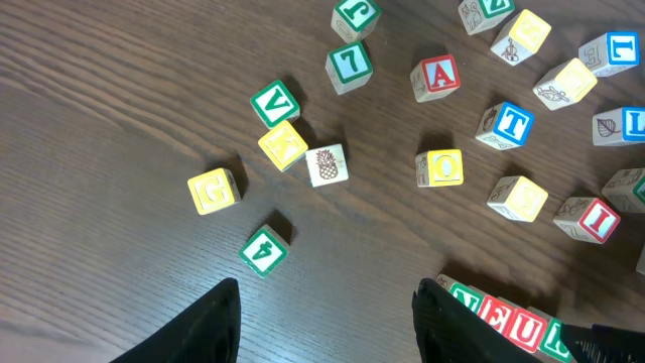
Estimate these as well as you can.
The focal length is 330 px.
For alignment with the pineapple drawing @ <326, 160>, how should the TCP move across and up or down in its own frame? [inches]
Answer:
0.1in to the right / 1.2in down
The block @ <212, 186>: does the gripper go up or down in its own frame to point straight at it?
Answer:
Down
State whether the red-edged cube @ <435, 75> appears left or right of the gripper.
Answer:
Right
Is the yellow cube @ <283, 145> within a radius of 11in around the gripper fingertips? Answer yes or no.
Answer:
Yes
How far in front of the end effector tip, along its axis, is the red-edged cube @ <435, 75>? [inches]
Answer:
8.6in
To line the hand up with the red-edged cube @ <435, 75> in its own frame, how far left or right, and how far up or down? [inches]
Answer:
3.7in to the right / 1.3in up
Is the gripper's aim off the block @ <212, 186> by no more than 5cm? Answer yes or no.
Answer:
No
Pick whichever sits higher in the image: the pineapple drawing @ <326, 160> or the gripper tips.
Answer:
The pineapple drawing @ <326, 160>
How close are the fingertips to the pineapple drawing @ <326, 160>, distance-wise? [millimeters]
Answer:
179mm
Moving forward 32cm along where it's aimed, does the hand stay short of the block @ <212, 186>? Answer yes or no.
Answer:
No
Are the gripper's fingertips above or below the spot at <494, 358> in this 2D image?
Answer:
Above
